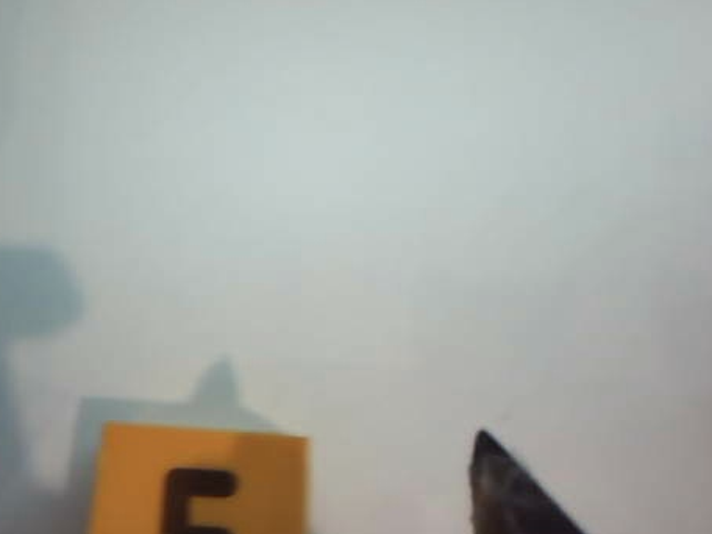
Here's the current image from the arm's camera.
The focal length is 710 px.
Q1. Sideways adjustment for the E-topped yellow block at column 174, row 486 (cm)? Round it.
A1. Left by 2 centimetres

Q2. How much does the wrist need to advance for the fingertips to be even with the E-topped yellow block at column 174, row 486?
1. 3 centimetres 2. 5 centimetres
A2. 2

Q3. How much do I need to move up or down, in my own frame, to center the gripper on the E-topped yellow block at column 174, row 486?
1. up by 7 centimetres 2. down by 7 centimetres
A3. 2

